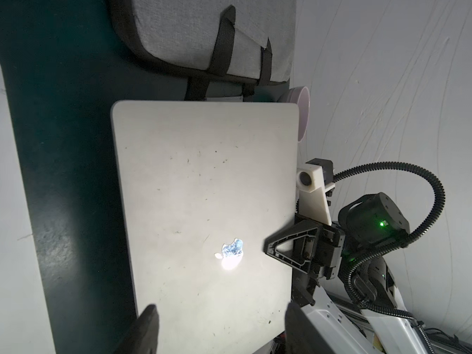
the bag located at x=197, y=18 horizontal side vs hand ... left
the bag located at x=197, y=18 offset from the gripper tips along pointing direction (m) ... 0.232
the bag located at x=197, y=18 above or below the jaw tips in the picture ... above
